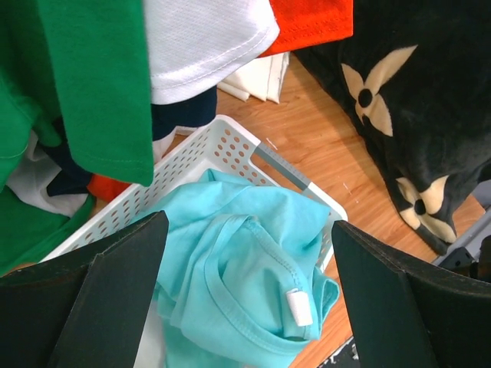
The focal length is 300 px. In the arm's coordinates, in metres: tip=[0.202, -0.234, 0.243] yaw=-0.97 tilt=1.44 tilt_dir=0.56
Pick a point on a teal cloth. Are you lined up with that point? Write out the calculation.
Teal cloth: pixel (242, 247)
Going straight down, the gripper lands at: (194, 288)
Error right in the image ≈ 0.042 m
Error up in the image ≈ 0.044 m
Image right, in the arm's axes = (cos(yaw), sin(yaw)) = (cos(-0.97), sin(-0.97)) = (0.565, -0.825)
Image up, in the arm's axes = (-sin(yaw), cos(yaw)) = (0.825, 0.565)
Move = error right · image right + error up · image up = 0.042 · (0.565, -0.825) + 0.044 · (0.825, 0.565) = (0.060, -0.010) m
Goal = tip + move = (0.202, -0.234) + (0.060, -0.010) = (0.262, -0.244) m
Distance to move = √(0.060² + (-0.010)²) = 0.061 m
Lined up (within 0.02 m)? 0.061 ≥ 0.02, so no
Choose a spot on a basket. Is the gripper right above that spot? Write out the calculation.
Basket: pixel (222, 146)
Going straight down, the gripper lands at: (194, 288)
Error right in the image ≈ 0.020 m
Error up in the image ≈ 0.195 m
Image right, in the arm's axes = (cos(yaw), sin(yaw)) = (cos(-0.97), sin(-0.97)) = (0.565, -0.825)
Image up, in the arm's axes = (-sin(yaw), cos(yaw)) = (0.825, 0.565)
Move = error right · image right + error up · image up = 0.020 · (0.565, -0.825) + 0.195 · (0.825, 0.565) = (0.172, 0.094) m
Goal = tip + move = (0.202, -0.234) + (0.172, 0.094) = (0.374, -0.140) m
Distance to move = √(0.172² + 0.094²) = 0.196 m
Lined up (within 0.02 m)? 0.196 ≥ 0.02, so no
